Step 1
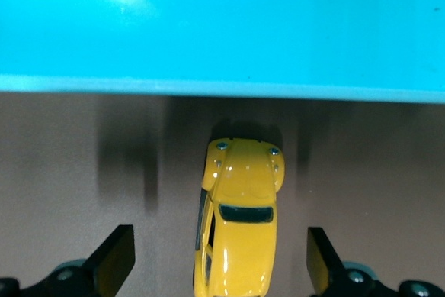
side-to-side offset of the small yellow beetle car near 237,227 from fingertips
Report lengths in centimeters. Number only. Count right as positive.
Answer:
0.8
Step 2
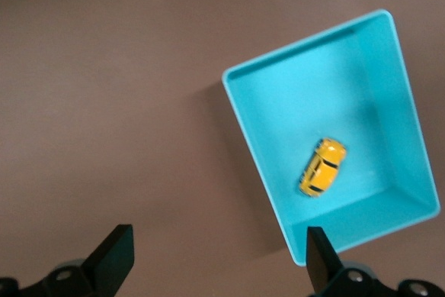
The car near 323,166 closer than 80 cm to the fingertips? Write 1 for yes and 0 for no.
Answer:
1
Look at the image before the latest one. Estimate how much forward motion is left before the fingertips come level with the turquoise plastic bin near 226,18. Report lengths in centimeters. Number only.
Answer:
3.4
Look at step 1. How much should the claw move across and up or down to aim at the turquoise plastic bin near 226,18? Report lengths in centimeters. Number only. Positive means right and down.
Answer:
(0.1, -12.4)
